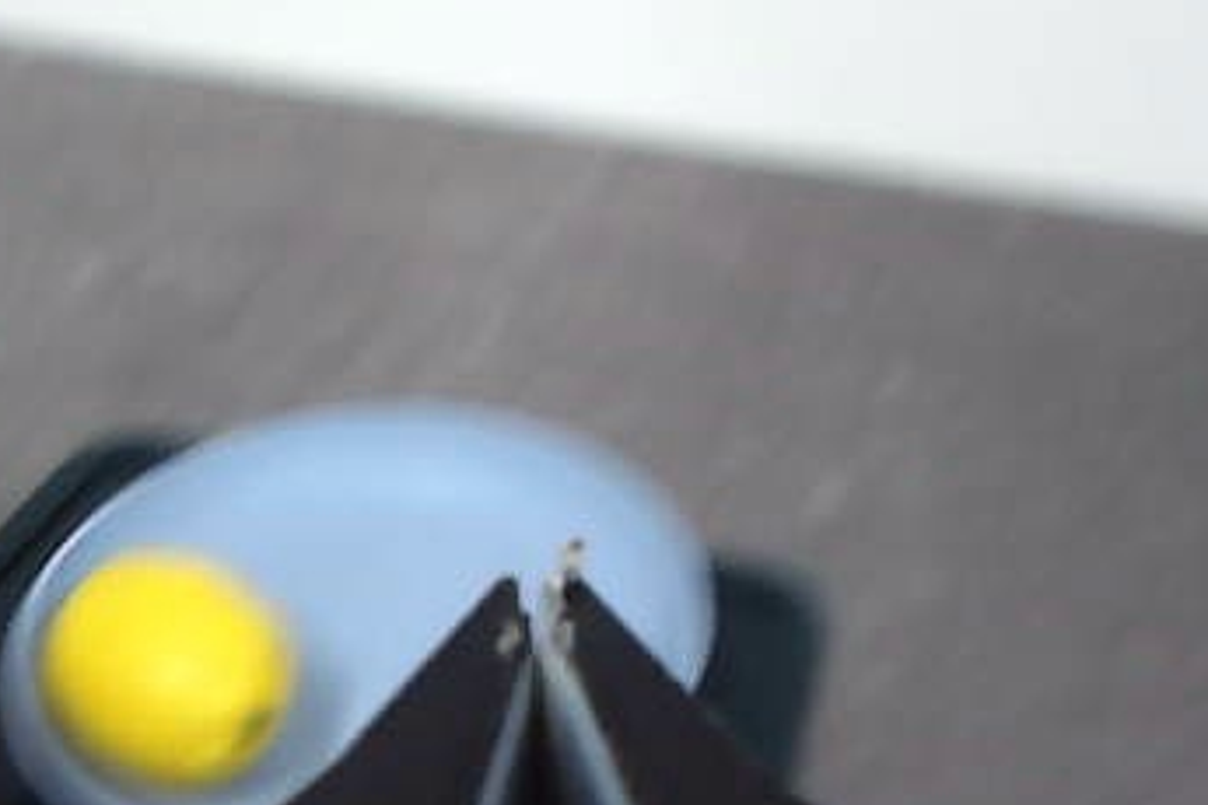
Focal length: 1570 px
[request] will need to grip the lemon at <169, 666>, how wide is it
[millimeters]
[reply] 68mm
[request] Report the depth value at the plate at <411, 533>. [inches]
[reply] 20.5in
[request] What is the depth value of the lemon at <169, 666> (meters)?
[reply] 0.405m
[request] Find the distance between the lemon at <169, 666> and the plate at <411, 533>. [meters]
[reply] 0.127m
